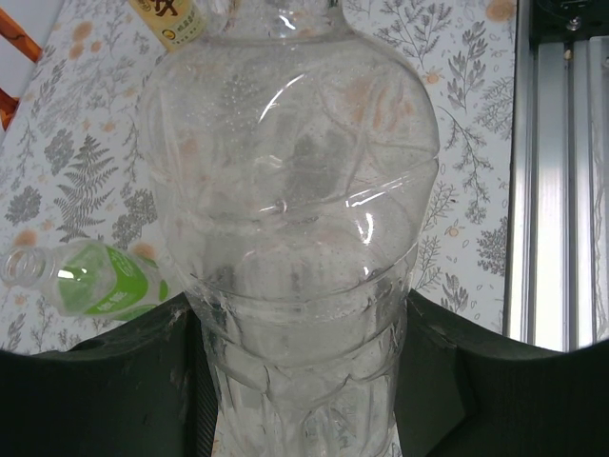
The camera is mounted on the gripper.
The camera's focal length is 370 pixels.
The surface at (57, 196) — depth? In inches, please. approximately 19.8 in
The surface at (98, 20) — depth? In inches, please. approximately 23.6 in
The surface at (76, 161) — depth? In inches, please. approximately 20.2 in
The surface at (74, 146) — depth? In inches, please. approximately 20.6 in
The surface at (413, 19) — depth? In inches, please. approximately 16.7 in
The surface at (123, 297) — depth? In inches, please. approximately 12.9 in
